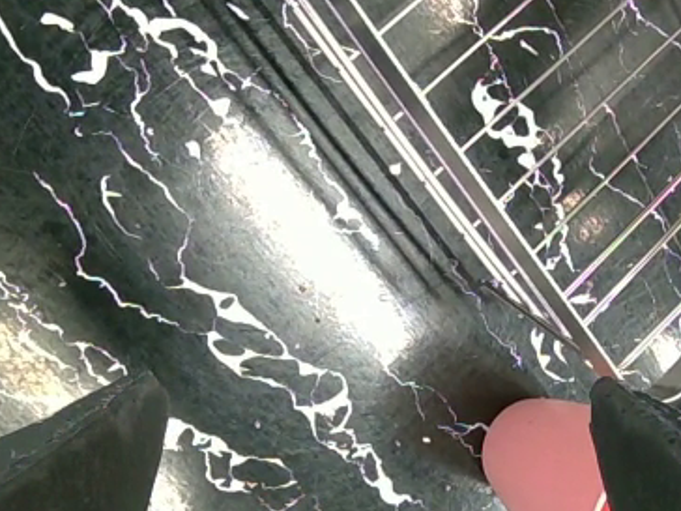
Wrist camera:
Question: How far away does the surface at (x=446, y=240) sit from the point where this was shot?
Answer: 34.8 cm

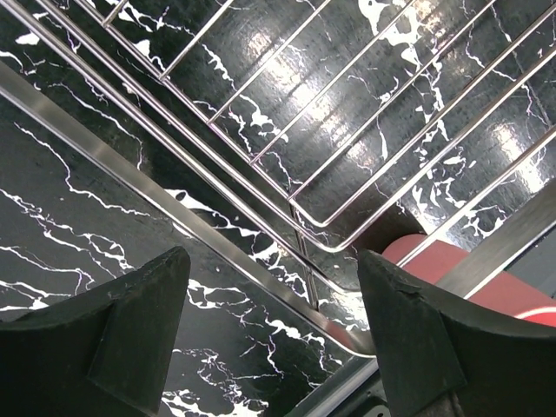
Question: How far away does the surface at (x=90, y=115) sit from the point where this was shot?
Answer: 17.9 cm

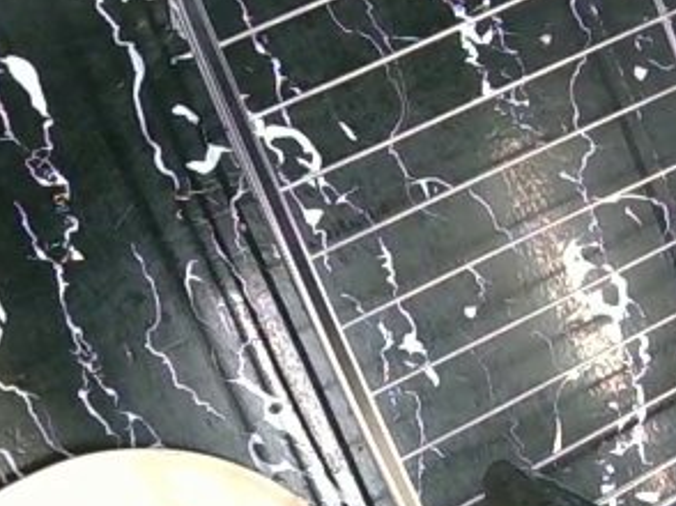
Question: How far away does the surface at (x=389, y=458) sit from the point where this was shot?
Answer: 28.4 cm

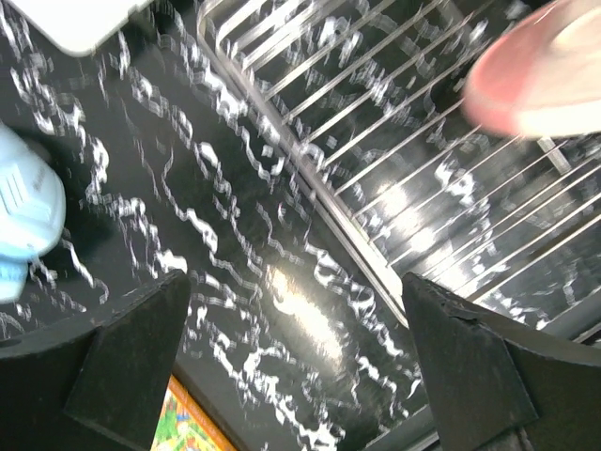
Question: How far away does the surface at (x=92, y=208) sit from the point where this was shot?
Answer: 41.1 cm

